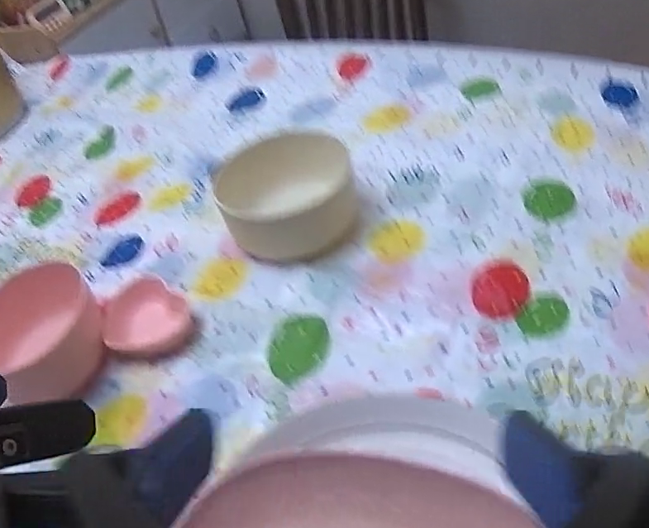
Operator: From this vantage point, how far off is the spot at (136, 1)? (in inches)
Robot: ~44.6 in
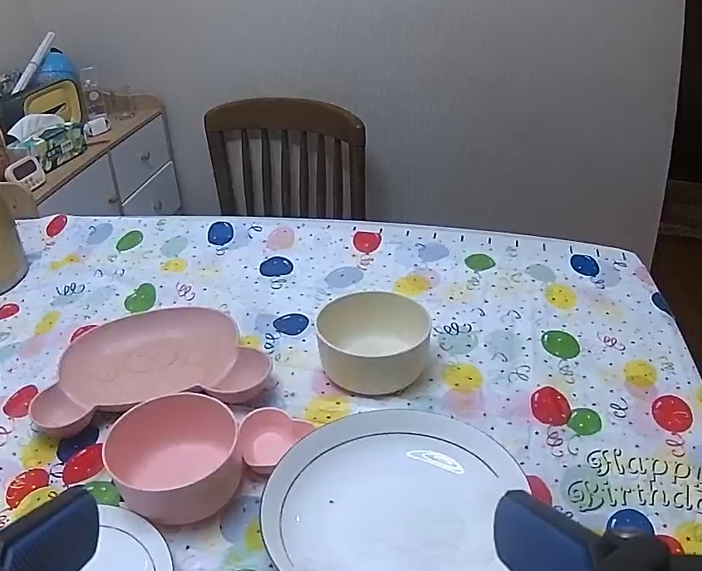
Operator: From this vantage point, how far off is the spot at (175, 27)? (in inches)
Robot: ~54.9 in
